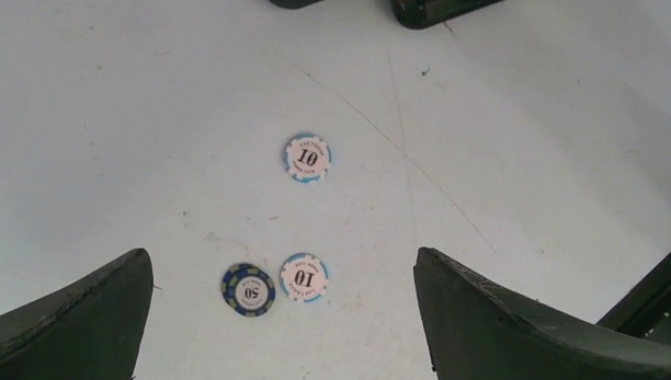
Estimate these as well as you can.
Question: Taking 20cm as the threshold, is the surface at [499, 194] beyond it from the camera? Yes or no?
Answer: Yes.

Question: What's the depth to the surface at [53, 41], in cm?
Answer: Approximately 41.4cm.

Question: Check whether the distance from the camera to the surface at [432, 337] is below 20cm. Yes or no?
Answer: Yes.

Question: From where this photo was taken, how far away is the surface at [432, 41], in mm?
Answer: Approximately 434mm.

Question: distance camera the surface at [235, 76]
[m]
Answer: Approximately 0.419m.

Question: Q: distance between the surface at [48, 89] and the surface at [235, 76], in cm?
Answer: Approximately 17.2cm.

